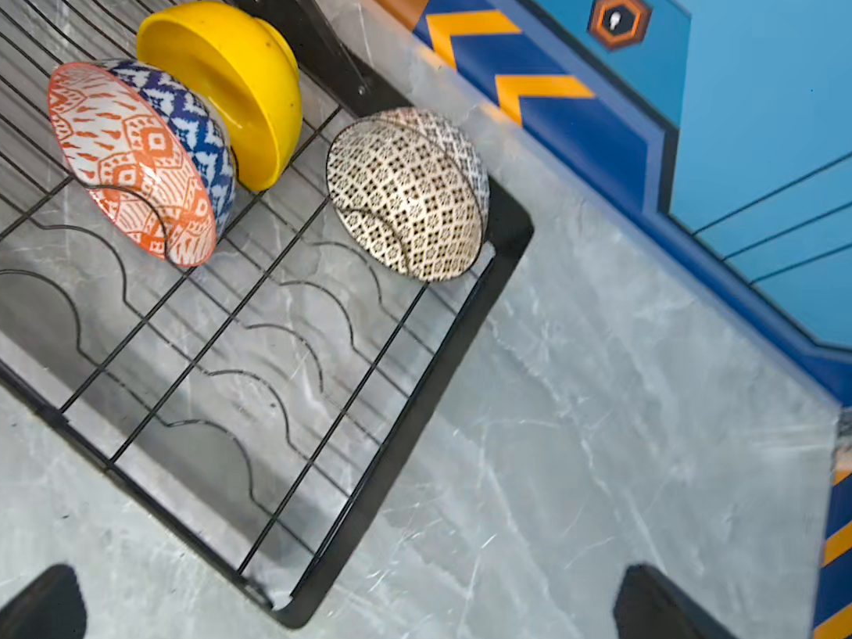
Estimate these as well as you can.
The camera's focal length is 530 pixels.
[request] Would tapping the yellow bowl at (207, 44) from the left move it closer to the middle of the image?
[reply] Yes.
[request] Would panning the wrist camera slightly left bring the yellow bowl at (207, 44) nearer the image centre?
[reply] Yes.
